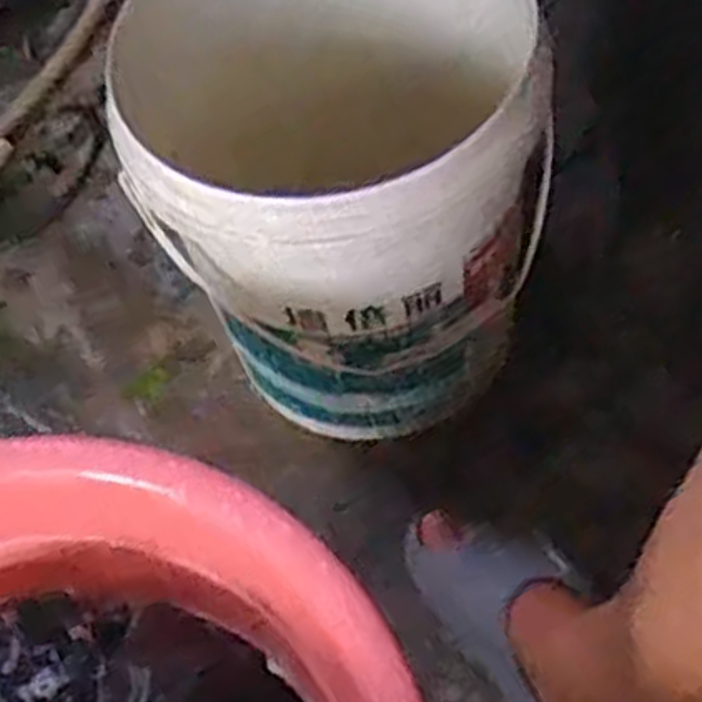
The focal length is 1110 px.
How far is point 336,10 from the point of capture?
82.1 centimetres

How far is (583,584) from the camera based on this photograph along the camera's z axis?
0.85 meters

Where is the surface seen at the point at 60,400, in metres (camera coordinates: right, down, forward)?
(-0.278, 0.047, 1.053)

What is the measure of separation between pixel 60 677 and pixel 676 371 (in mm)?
687

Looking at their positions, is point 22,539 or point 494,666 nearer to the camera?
point 22,539

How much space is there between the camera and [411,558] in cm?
89.2

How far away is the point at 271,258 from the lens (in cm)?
74.6

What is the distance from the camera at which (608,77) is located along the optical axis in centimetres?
137.2

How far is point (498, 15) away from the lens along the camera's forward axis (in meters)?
0.80

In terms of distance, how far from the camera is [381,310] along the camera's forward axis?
81.2 centimetres

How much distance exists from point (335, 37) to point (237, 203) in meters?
0.19

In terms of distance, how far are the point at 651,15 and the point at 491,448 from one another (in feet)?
2.01

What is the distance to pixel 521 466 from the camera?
1.03m

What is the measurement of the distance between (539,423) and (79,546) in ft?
1.69

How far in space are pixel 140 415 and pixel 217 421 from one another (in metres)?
0.08

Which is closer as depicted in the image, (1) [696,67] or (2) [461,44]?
(2) [461,44]

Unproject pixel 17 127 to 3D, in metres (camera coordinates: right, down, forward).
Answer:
(-0.375, -0.251, 1.243)

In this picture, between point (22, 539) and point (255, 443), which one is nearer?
point (22, 539)

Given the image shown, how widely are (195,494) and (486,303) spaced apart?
334 mm

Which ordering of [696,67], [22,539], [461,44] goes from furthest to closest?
[696,67], [461,44], [22,539]

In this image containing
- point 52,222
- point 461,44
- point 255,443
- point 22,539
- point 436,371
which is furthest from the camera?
point 52,222

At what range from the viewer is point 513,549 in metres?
0.87

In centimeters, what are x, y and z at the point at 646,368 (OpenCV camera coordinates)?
(28.3, 1.7, 106.5)
